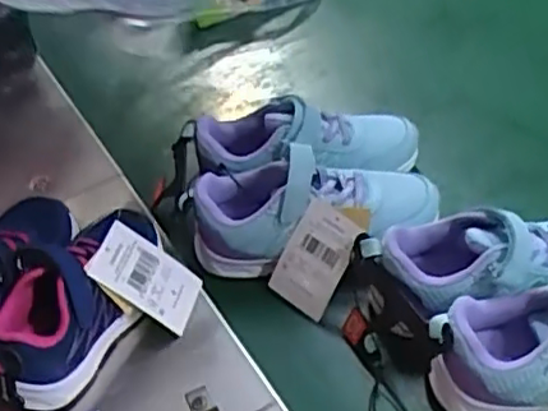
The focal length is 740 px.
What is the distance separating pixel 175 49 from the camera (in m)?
0.773

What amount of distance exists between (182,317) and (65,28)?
36.4cm

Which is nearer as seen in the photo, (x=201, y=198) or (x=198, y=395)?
(x=198, y=395)

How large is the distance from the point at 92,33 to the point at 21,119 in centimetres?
12.6

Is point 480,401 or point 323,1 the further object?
point 323,1

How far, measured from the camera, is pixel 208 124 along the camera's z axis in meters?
0.628

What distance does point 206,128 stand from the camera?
62.4 cm

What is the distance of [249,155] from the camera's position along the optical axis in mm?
575

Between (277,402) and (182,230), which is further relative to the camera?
(182,230)

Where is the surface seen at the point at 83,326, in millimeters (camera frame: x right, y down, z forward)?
(-120, 76, 469)

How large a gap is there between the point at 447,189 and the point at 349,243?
130mm

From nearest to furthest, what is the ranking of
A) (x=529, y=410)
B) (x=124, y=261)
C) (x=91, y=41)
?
(x=529, y=410) → (x=124, y=261) → (x=91, y=41)

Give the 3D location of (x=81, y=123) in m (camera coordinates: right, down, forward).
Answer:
(-0.181, -0.077, 0.700)

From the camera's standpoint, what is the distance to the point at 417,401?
1.592 ft

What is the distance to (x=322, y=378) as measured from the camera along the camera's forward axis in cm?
50.4

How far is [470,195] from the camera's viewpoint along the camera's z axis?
604 millimetres

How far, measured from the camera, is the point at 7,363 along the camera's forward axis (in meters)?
0.441

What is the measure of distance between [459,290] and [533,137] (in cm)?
21.9

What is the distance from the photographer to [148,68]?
2.474 feet

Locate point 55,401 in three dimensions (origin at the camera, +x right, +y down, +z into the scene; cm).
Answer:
(-13.7, 12.4, 47.1)

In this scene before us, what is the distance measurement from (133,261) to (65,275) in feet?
0.178

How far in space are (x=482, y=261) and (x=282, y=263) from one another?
0.148 meters

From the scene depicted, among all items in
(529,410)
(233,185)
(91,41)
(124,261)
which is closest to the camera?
(529,410)
